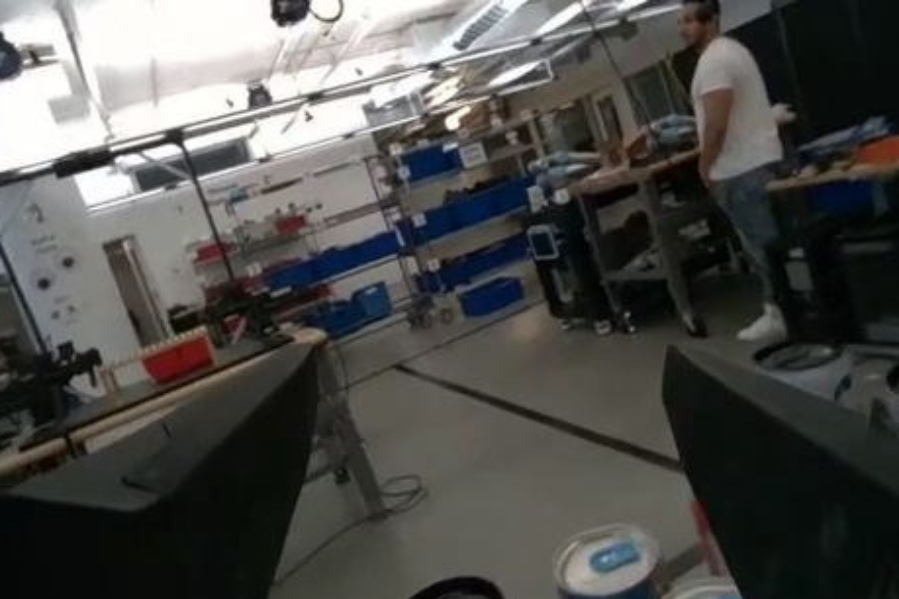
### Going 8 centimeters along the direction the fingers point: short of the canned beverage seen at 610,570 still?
yes

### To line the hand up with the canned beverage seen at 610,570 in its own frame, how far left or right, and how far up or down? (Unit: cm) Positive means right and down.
[6.6, 18.2]

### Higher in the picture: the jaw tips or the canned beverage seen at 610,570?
the jaw tips

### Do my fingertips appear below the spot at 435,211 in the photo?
yes

